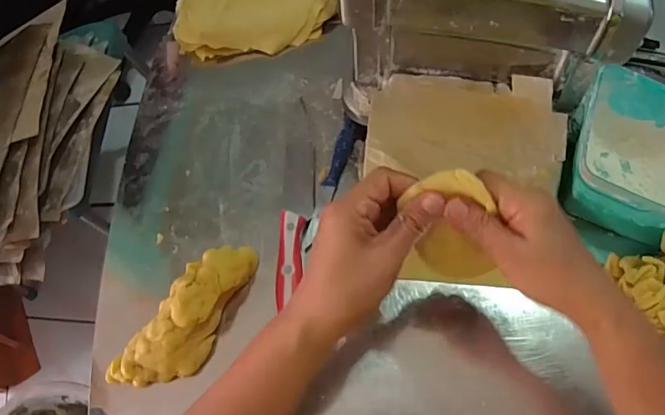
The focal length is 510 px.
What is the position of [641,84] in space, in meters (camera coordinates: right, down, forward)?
(0.289, -0.130, 0.420)

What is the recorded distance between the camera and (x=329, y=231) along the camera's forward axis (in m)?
0.318

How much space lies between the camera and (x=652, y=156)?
45.7 cm

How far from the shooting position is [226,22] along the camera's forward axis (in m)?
0.547

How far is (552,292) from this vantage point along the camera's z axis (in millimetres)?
282

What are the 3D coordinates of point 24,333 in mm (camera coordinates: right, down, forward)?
(-803, 283, 1114)

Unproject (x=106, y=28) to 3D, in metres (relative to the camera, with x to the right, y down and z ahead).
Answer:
(-0.449, -0.363, 0.898)

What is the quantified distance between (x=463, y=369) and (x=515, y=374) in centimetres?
4.5

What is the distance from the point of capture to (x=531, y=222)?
0.955ft

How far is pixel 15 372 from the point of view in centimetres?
109.2

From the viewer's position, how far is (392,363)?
0.420m

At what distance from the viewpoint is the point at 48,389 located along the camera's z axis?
0.627 meters

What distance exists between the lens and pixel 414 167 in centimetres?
44.0
